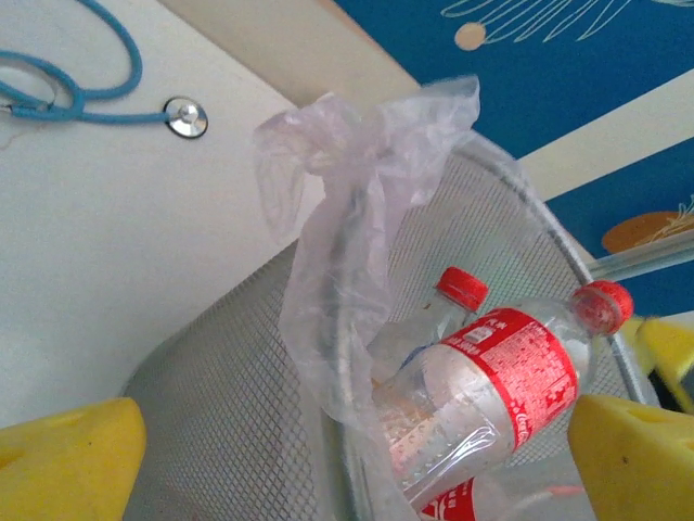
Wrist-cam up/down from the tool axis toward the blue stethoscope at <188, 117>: up
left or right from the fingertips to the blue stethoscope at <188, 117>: left
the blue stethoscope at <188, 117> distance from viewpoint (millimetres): 439
